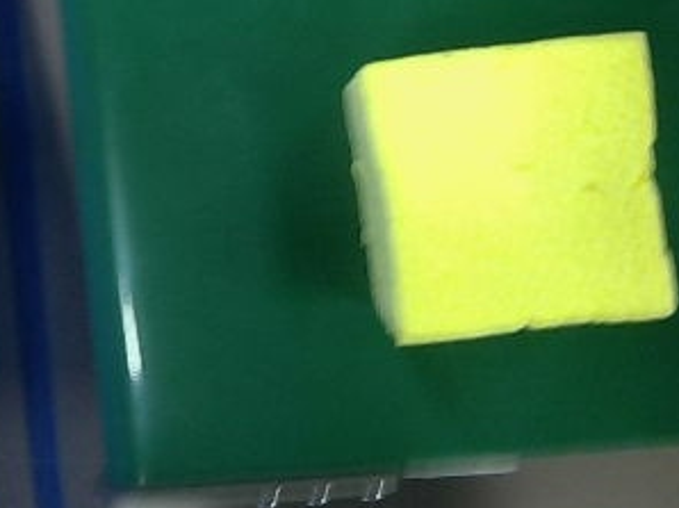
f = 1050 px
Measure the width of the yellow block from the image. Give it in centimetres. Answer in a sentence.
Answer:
The breadth of the yellow block is about 7.3 cm.
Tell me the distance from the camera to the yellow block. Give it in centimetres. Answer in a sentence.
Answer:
The camera sees the yellow block at a depth of 25.6 cm.
